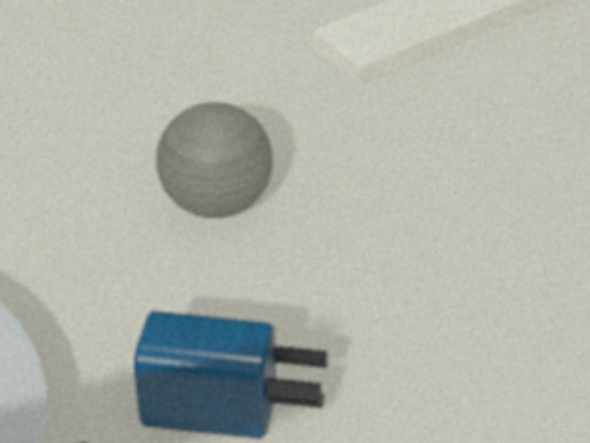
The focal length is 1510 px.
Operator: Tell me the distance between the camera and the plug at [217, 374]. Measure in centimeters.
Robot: 42.8 centimeters
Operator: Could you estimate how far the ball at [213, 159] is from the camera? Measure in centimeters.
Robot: 49.5 centimeters
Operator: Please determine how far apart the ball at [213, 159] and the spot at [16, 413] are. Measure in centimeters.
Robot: 10.8 centimeters
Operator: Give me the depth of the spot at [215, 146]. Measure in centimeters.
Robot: 49.5 centimeters
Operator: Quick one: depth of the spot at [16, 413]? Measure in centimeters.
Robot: 43.6 centimeters
